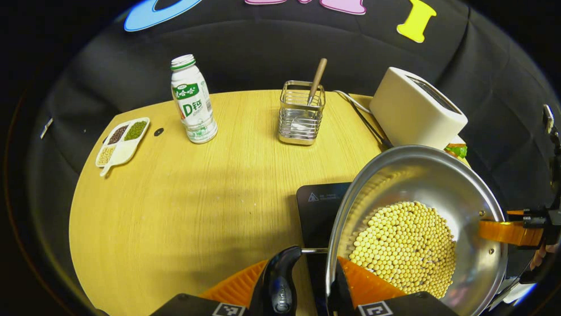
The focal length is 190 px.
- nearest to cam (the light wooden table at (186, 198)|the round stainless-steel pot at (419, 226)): the round stainless-steel pot
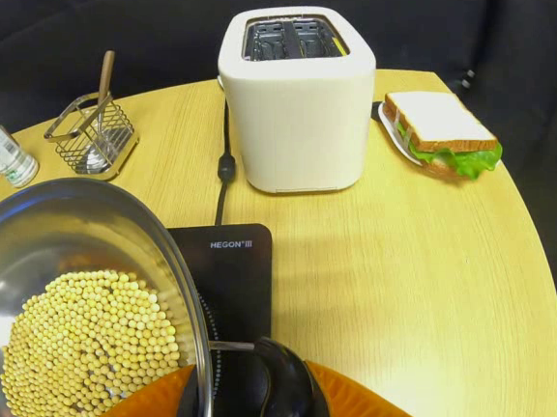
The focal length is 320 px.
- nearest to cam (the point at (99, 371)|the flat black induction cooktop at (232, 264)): the point at (99, 371)
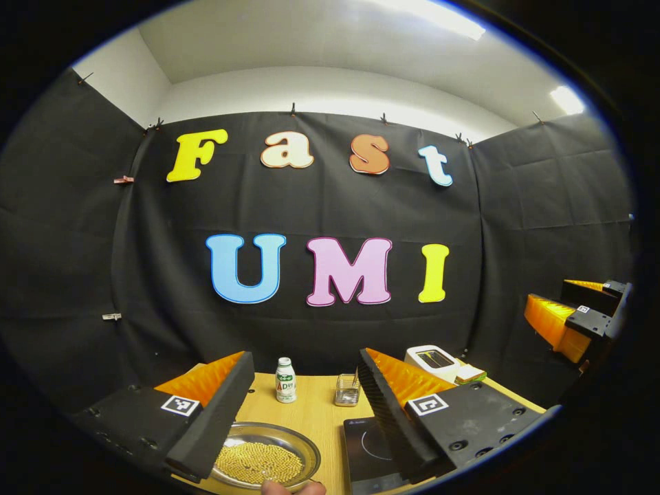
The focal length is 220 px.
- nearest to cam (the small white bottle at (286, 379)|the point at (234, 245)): the small white bottle at (286, 379)
